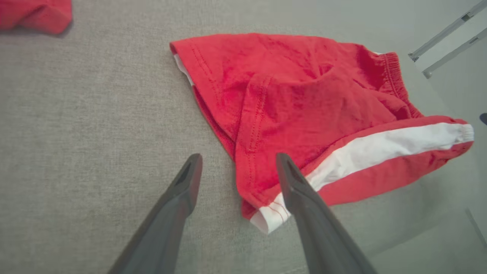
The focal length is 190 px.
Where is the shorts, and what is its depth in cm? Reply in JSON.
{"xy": [304, 106], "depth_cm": 16.6}
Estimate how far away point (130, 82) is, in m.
0.150
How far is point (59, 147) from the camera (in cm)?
11.8
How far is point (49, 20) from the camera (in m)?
0.135
